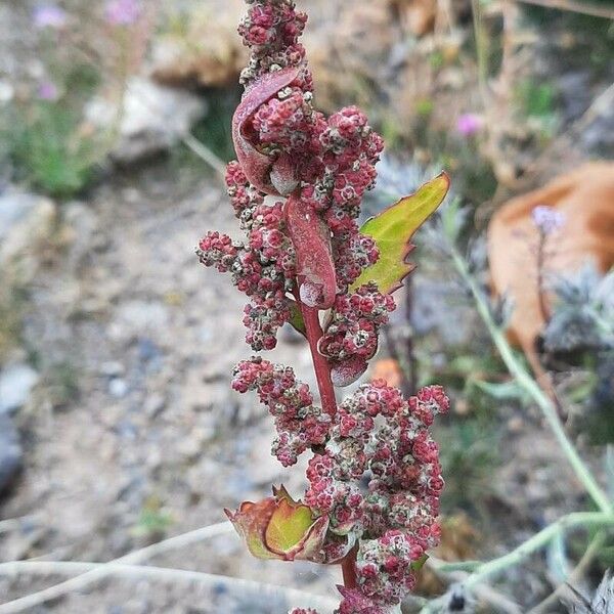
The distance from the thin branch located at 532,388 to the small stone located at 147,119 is 31.1 centimeters.
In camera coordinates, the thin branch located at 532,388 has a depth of 37.9 centimeters.
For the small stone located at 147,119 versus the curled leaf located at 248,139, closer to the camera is the curled leaf.
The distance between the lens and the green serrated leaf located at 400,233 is 23.8 centimeters.
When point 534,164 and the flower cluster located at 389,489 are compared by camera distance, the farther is point 534,164.
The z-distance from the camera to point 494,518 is 41.9 centimeters.
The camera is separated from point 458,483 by 41.7 centimeters.
